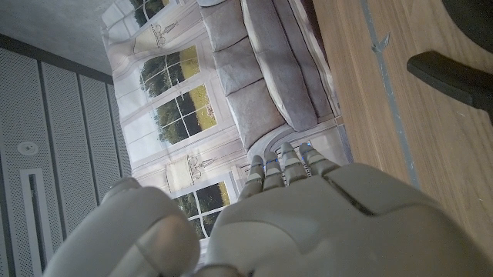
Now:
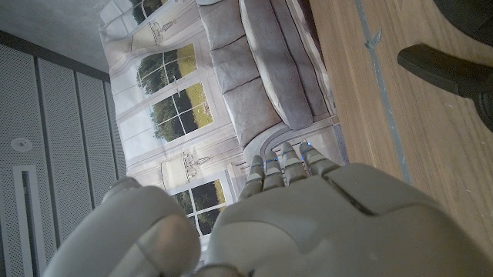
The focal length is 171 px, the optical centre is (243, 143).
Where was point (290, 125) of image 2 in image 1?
[294, 126]
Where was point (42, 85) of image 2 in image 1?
[46, 88]
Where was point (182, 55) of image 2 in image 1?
[185, 57]
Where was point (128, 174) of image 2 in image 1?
[133, 176]
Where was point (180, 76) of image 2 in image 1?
[183, 79]
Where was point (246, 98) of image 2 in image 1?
[249, 99]
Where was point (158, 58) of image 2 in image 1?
[161, 61]
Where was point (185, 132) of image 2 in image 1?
[189, 135]
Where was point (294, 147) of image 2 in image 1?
[296, 148]
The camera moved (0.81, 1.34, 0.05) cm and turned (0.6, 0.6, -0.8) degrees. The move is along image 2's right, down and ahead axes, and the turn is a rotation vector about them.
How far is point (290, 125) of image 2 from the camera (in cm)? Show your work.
In image 1: (294, 126)
Lens distortion: small
With the camera's turn undone = (294, 126) rotated by (-0.6, -0.6, 0.8) degrees = (292, 129)
Disparity in y = 129 - 125 = 4 px, too small to triangulate
Estimated depth ≈ 57.6 cm
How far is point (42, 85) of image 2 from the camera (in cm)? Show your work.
In image 1: (46, 88)
Lens distortion: small
With the camera's turn undone = (46, 88) rotated by (-0.6, -0.6, 0.8) degrees = (43, 87)
Disparity in y = 87 - 85 = 2 px, too small to triangulate
Estimated depth ≈ 109.6 cm
